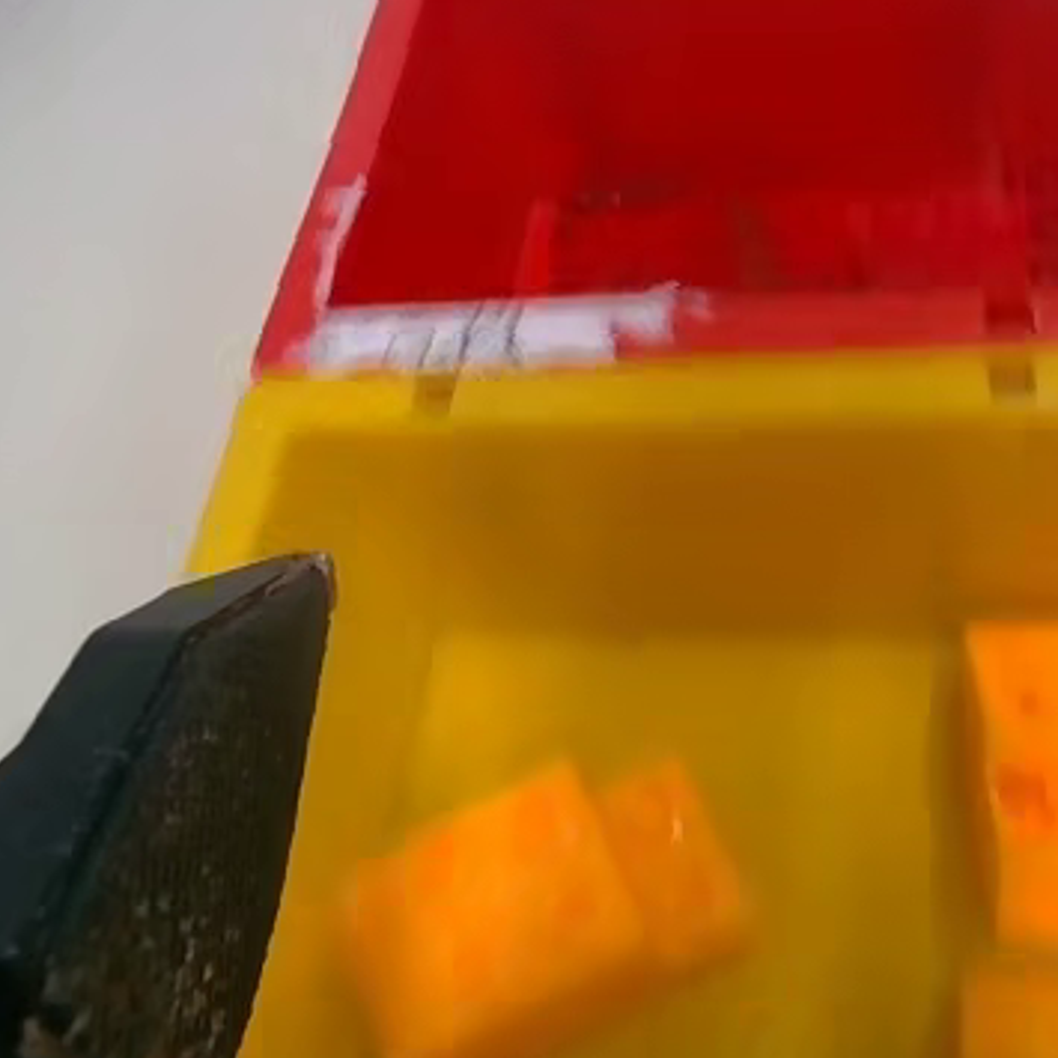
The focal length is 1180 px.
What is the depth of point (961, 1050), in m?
0.161
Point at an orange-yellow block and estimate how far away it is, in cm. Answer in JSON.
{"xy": [496, 937], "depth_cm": 17.4}
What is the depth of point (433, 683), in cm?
22.1
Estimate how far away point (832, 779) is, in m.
0.204
